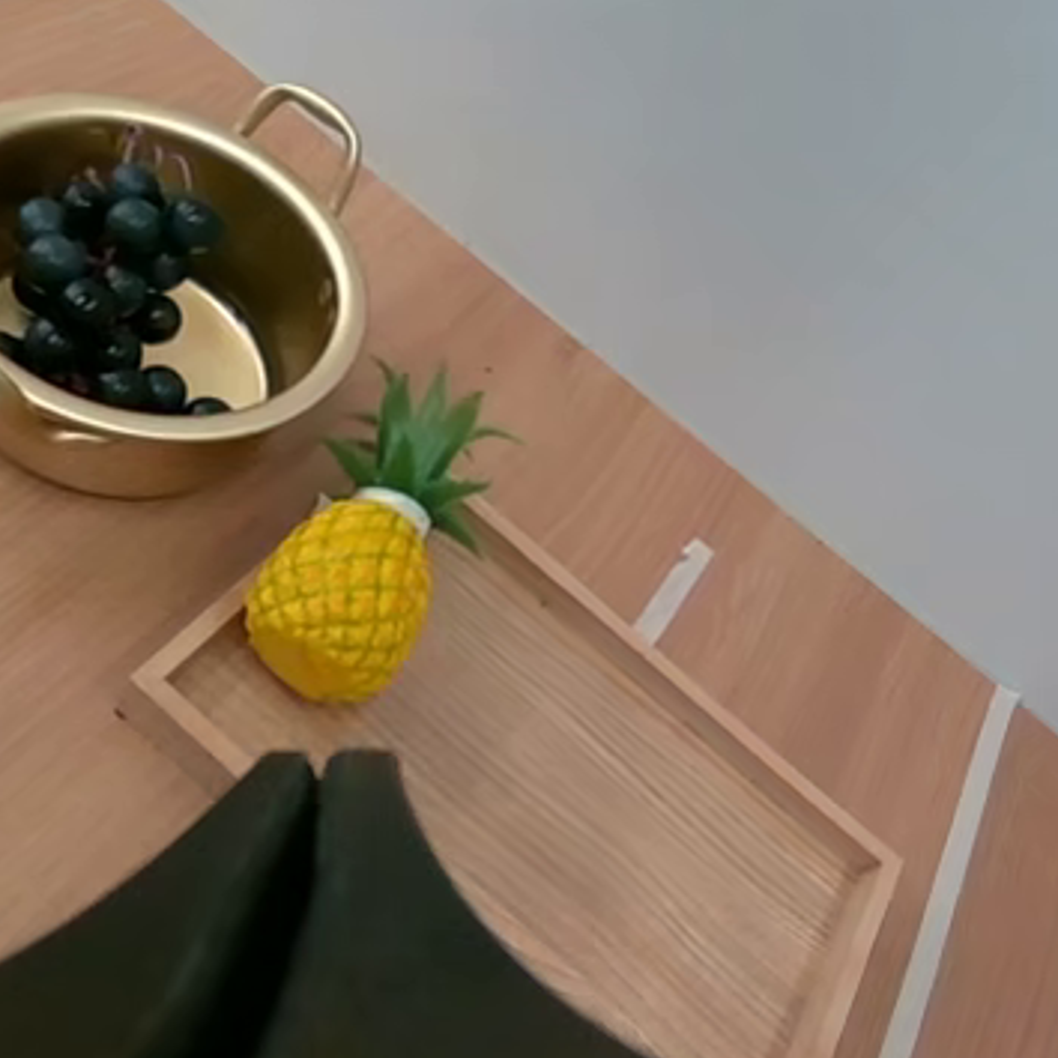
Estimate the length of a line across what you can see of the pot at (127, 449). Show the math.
Real size ≈ 15.9 cm
Opposite edges: (115, 100), (131, 500)
Size in the image = sqrt((131 - 115)^2 + (500 - 100)^2) = 400 px
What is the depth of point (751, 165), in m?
0.493
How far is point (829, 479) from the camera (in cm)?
55.7
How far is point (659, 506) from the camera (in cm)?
54.7
